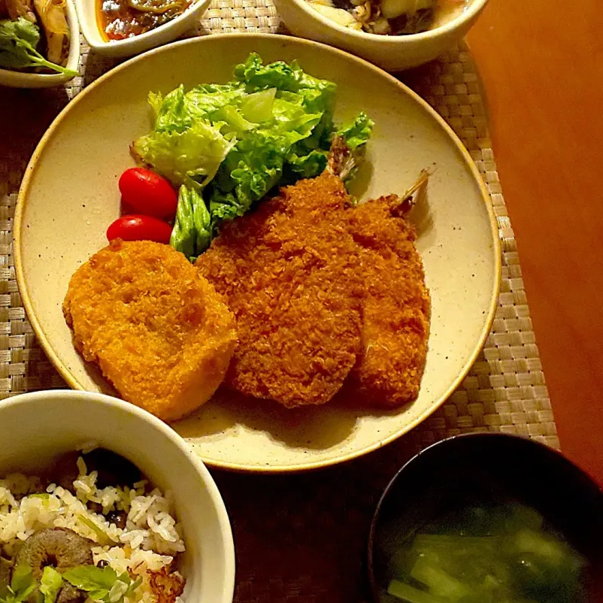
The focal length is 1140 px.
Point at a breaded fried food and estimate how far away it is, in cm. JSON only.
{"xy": [291, 293], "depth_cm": 55.8}
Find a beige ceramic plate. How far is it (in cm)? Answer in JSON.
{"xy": [393, 167], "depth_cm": 61.4}
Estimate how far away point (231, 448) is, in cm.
53.5
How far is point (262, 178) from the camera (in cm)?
58.6
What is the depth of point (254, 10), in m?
0.676
